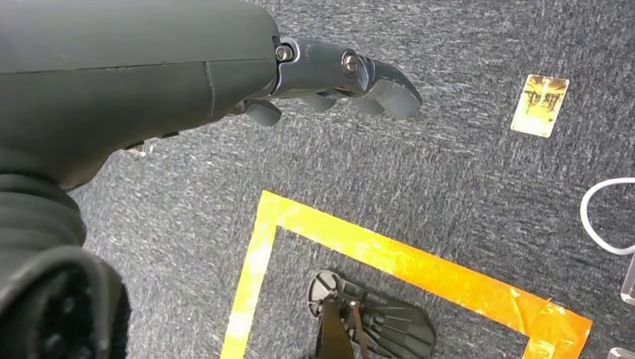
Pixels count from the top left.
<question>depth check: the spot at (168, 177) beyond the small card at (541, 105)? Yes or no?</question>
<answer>yes</answer>
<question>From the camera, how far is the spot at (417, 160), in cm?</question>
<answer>~57.9 centimetres</answer>
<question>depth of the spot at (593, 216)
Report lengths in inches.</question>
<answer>~18.7 inches</answer>
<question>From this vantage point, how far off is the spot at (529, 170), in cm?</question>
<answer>~51.0 centimetres</answer>
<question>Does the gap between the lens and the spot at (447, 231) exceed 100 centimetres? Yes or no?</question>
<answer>no</answer>
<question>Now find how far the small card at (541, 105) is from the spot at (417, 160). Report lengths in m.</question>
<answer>~0.183 metres</answer>
